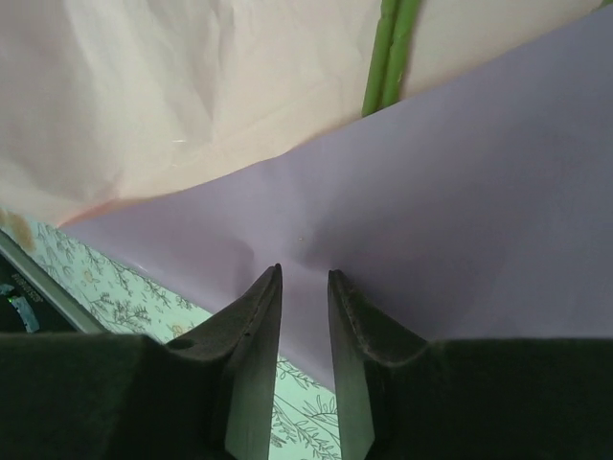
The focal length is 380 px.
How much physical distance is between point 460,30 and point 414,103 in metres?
0.022

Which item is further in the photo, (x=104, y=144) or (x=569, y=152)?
(x=104, y=144)

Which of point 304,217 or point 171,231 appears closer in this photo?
point 304,217

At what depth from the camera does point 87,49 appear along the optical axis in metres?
0.196

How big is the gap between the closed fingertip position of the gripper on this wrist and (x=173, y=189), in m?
0.087

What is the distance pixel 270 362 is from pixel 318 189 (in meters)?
0.062

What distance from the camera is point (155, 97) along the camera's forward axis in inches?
7.08

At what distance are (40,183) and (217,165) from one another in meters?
0.168

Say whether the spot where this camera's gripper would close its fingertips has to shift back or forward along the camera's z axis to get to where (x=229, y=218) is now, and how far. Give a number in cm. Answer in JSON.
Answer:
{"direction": "forward", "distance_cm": 2.3}

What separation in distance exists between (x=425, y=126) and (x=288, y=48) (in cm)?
5.8

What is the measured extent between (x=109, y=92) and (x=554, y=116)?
0.201m

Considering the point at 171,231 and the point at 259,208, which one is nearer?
the point at 259,208

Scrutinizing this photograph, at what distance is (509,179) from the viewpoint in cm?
10.6

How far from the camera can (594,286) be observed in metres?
0.105

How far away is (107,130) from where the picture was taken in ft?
0.683

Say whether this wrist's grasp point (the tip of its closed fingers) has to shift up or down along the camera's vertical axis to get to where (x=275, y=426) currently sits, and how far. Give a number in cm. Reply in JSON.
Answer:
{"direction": "down", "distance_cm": 9.5}

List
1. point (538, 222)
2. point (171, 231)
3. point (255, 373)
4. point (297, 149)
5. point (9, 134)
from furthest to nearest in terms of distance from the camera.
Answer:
point (9, 134)
point (171, 231)
point (297, 149)
point (538, 222)
point (255, 373)

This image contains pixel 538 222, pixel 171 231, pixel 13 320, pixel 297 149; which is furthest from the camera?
pixel 13 320

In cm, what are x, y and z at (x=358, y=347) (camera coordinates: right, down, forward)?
(1.0, 2.3, 7.1)

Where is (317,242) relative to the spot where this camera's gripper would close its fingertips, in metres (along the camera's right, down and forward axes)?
(0.005, -0.014, -0.002)

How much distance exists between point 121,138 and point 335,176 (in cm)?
13.6

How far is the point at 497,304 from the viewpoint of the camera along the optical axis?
0.394ft

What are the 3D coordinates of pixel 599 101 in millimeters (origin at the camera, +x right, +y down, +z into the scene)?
(72, -31, 92)

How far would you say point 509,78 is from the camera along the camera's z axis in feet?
0.327

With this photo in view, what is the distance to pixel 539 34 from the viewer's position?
0.311ft

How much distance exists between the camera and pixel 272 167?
0.490ft

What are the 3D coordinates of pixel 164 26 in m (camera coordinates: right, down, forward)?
(-0.062, -0.087, 0.161)
